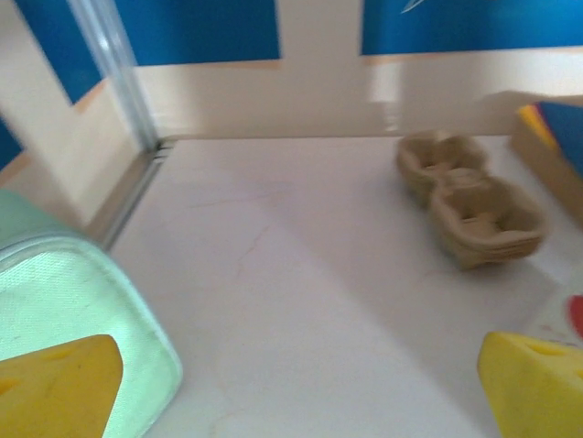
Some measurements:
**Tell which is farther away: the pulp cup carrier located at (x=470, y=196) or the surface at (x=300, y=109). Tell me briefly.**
The surface at (x=300, y=109).

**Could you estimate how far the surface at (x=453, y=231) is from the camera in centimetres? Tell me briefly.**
36.5 cm from the camera.

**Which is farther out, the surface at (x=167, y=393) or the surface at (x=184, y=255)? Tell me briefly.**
Farther: the surface at (x=184, y=255)

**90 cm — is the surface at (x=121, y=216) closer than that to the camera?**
Yes.

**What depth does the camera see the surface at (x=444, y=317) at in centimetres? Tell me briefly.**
Roughly 36.9 cm from the viewpoint.

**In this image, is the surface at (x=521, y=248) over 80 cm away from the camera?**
No.

